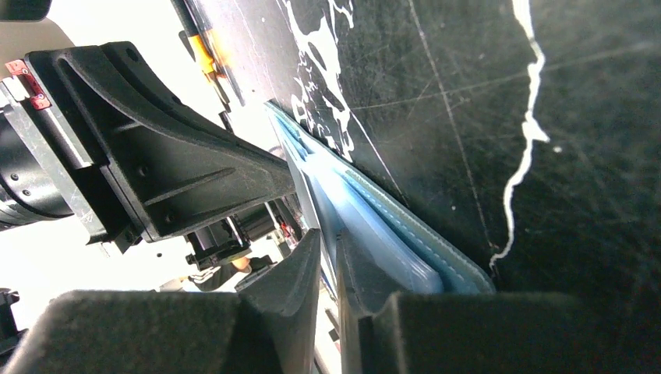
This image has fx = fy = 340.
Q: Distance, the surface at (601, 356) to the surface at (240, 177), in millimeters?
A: 175 mm
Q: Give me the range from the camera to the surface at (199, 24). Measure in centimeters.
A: 30 cm
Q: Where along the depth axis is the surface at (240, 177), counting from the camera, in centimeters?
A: 19 cm
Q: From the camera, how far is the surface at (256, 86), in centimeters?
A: 20 cm
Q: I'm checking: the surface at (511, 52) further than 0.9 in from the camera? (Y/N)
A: Y
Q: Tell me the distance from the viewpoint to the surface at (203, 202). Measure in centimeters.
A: 19 cm
